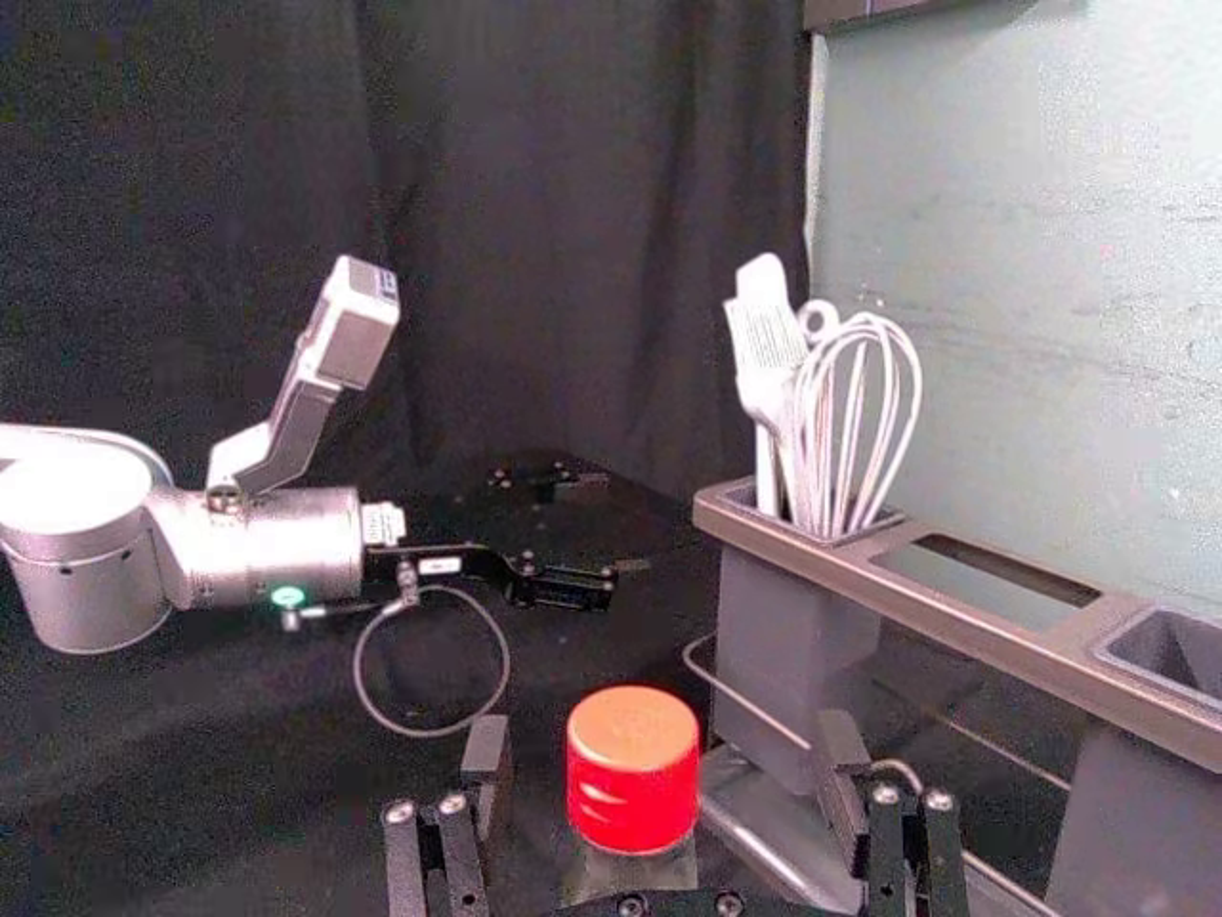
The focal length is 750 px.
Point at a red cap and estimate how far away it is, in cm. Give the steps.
Position in the image: (631, 767)
Edge pixels: (632, 684), (632, 856)
Size in the image = 856 − 684 = 172 px
Real size ≈ 3.5 cm
Distance from the camera = focal length × real size ÷ size in the image = 750 × 3.5 ÷ 172 = 15.3 cm
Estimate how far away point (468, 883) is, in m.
0.121
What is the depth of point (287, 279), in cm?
72.9
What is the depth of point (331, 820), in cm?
36.8
